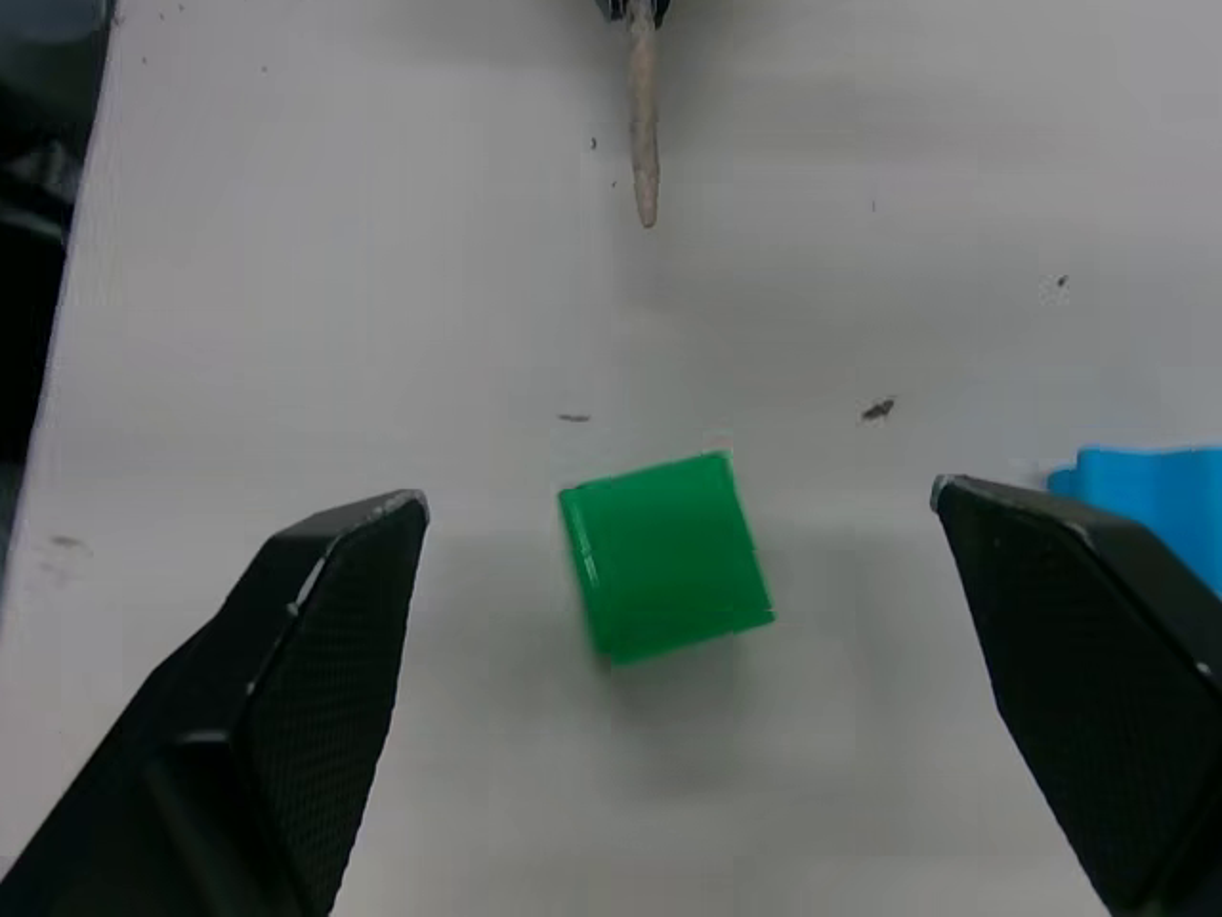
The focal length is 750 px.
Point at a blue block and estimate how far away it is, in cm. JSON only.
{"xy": [1169, 491], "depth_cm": 12.2}
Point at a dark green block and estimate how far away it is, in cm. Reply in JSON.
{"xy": [659, 539], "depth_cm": 11.9}
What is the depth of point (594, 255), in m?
0.154
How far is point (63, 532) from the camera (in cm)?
13.6
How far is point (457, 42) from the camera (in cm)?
16.4
